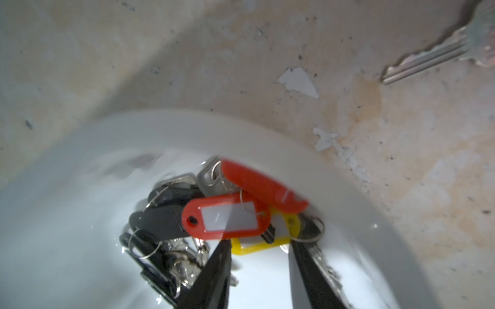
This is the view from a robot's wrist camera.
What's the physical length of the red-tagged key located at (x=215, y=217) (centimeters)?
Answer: About 4.9 cm.
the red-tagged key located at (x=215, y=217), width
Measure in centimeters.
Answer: It measures about 2.3 cm.
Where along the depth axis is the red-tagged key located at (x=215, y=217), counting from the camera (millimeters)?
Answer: The red-tagged key located at (x=215, y=217) sits about 93 mm away.
